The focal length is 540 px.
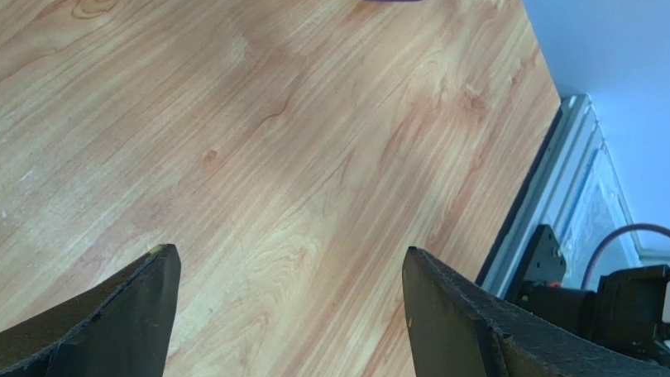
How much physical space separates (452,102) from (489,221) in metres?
0.121

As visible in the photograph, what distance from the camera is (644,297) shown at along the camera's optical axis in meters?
0.439

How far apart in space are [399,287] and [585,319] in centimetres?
18.1

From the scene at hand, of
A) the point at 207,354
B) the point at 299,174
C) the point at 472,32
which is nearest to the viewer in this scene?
the point at 207,354

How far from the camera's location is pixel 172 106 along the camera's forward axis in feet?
0.918

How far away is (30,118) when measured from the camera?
228 millimetres

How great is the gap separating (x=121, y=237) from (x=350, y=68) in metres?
0.202

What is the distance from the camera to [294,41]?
34.5 cm

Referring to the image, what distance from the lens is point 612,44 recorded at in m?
0.641

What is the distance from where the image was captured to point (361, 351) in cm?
38.1

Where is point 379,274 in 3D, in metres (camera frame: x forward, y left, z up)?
(0.397, -0.031, -0.063)

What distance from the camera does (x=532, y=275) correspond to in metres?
0.549

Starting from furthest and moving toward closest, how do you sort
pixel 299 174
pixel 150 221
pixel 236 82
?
pixel 299 174
pixel 236 82
pixel 150 221

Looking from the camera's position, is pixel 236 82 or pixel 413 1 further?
pixel 413 1

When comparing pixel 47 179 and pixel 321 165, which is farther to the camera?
pixel 321 165

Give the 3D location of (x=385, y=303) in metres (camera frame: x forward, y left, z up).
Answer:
(0.402, -0.037, -0.086)

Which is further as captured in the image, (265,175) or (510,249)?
(510,249)

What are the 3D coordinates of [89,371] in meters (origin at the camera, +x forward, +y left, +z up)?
(0.082, 0.039, -0.029)

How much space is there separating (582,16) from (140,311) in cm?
65.4

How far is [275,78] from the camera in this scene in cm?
33.2

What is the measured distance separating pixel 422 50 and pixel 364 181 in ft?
0.431

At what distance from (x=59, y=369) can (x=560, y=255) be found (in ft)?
1.949

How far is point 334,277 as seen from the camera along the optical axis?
364mm
